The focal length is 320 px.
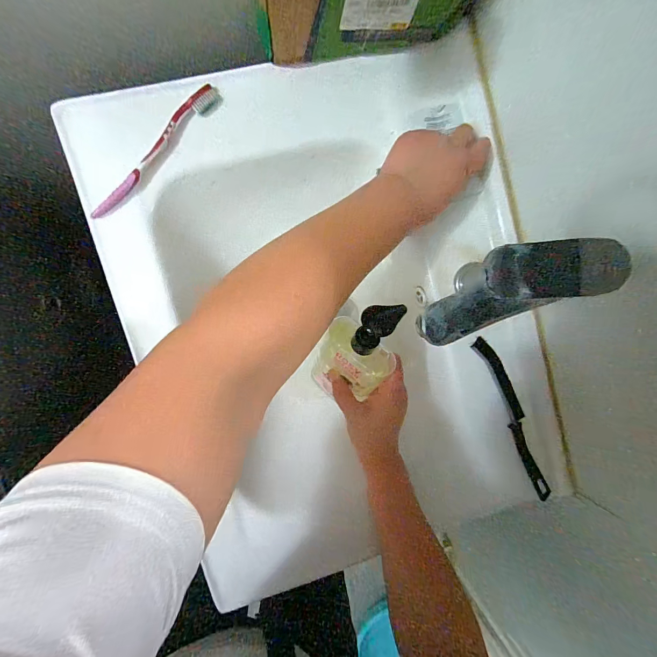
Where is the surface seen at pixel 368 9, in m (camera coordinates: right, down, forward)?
(0.038, -0.308, 0.305)

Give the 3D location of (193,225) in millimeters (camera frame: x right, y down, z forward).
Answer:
(-162, -124, 379)

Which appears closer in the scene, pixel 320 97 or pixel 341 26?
pixel 341 26

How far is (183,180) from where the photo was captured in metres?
0.361

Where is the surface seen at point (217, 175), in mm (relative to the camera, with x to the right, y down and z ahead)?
(-132, -183, 376)

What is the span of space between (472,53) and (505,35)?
3.5 centimetres

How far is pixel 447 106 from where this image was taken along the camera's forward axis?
0.375 metres

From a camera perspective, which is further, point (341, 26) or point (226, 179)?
point (226, 179)

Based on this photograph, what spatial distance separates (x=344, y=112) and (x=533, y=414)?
44.7cm

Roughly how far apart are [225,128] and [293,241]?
234 mm

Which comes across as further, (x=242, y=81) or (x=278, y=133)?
(x=278, y=133)

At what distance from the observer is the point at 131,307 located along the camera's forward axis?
35.2 cm

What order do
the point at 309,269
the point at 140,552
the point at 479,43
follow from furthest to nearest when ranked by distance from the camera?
1. the point at 479,43
2. the point at 309,269
3. the point at 140,552

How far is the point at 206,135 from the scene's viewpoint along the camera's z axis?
0.356 meters

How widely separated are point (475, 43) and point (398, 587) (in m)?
0.610

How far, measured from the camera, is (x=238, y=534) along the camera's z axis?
378 millimetres

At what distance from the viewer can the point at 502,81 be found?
34.9cm

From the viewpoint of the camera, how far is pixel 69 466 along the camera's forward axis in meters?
0.127

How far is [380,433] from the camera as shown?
38.2cm

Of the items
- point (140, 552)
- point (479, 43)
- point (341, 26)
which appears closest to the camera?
point (140, 552)

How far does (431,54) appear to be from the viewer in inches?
14.27

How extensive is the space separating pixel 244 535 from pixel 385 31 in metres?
0.587

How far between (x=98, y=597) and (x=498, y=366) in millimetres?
430
